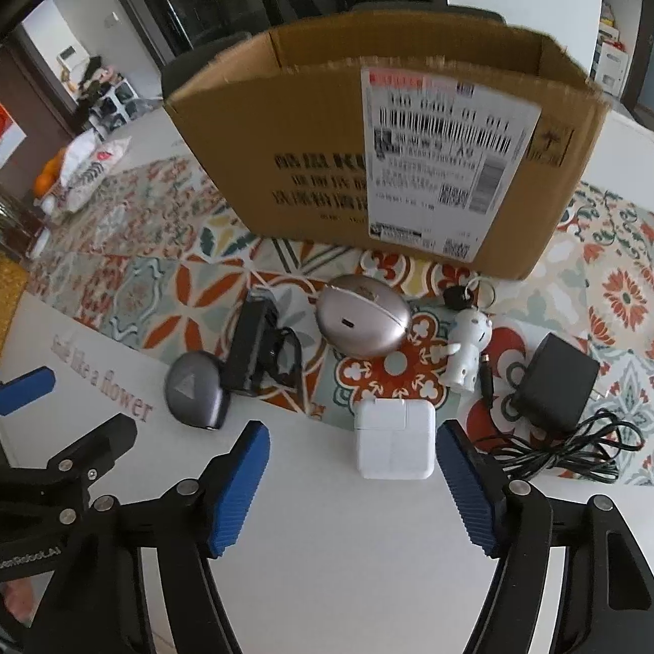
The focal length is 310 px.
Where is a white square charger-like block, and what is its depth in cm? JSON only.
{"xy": [395, 432], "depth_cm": 15.9}
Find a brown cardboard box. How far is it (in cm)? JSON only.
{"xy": [272, 116], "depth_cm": 12.3}
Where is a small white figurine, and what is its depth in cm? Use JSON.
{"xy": [471, 334], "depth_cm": 17.4}
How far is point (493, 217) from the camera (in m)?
0.153
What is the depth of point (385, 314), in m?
0.183
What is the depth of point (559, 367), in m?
0.154
